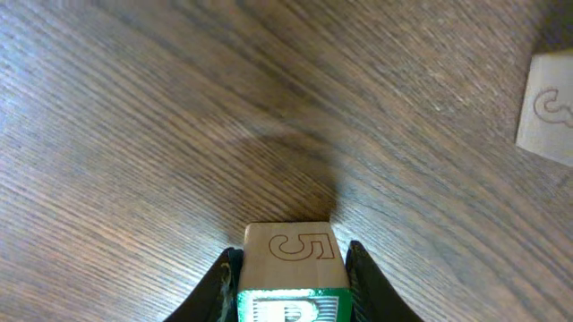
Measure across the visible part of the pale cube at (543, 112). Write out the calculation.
Real span ~ 3.1 cm
Endpoints: (543, 54), (543, 156)
Span in the image = 156 - 54 = 102 px
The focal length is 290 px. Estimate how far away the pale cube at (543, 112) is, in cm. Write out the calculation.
Distance = focal length * real span / span in the image = 290 * 3.1 / 102 = 8.8 cm
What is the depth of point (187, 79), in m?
0.083
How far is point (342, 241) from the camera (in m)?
0.110
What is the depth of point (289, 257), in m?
0.086
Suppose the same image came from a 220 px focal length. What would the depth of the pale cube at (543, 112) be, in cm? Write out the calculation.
Distance = focal length * real span / span in the image = 220 * 3.1 / 102 = 6.7 cm
